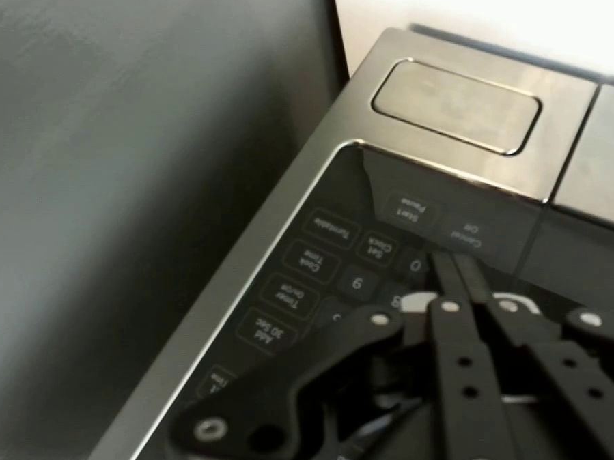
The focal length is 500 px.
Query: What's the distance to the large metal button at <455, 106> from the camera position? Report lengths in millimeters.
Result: 199
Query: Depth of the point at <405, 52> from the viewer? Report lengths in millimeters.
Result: 216
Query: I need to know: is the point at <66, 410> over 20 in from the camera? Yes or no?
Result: no
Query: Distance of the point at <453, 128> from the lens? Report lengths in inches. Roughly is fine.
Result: 8
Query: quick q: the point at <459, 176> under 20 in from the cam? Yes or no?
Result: yes
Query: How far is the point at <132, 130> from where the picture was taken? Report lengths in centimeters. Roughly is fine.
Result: 22
